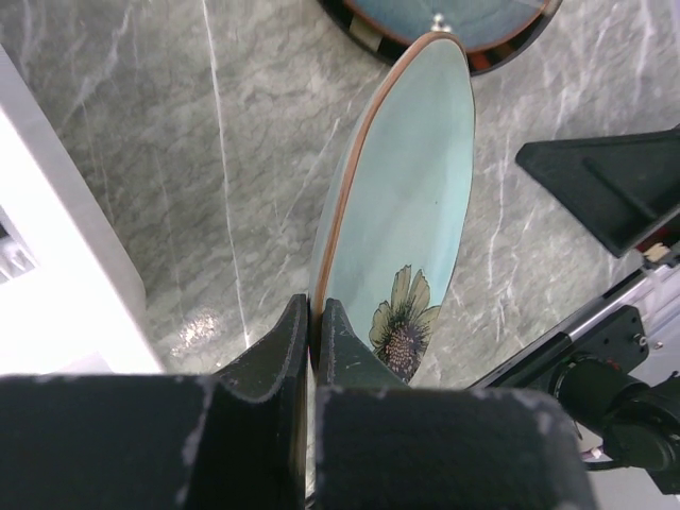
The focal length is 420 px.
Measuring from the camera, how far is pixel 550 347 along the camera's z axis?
1.343 feet

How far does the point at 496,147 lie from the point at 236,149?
0.214 m

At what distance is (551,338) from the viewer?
0.409 metres

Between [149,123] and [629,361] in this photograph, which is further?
[629,361]

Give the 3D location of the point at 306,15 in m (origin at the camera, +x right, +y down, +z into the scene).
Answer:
(-0.022, -0.166, 0.283)

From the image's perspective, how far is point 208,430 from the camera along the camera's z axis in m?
0.037

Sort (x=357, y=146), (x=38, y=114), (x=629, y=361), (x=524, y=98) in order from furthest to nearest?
(x=629, y=361) > (x=524, y=98) > (x=38, y=114) > (x=357, y=146)

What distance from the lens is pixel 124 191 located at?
268 mm

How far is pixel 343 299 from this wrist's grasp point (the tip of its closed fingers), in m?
0.030

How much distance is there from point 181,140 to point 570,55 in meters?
0.330

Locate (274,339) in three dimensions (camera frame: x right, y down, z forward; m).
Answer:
(-0.015, 0.020, 0.101)

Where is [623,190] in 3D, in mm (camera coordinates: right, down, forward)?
(146, -34, 211)

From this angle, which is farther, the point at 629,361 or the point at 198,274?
the point at 629,361

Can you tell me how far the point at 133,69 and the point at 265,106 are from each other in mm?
84

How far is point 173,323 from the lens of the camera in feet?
0.958

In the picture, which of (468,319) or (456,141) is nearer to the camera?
(456,141)

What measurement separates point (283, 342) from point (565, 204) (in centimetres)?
19.6

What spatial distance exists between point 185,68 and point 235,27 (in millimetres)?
43

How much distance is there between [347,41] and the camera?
29.5cm

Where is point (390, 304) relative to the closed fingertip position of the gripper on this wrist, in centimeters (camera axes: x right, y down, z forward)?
(3.2, 0.6, 6.0)

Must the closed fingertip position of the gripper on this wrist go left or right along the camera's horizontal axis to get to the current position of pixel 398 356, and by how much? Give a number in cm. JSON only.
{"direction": "right", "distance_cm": 3.9}

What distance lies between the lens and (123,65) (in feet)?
0.836

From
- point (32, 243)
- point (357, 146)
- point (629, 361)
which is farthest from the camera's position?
point (629, 361)

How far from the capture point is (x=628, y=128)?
0.392 meters

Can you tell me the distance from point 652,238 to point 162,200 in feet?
0.970

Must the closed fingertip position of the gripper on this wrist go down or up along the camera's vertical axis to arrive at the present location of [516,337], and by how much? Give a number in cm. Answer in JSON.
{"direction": "down", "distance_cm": 5.8}

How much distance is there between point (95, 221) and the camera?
0.727 ft
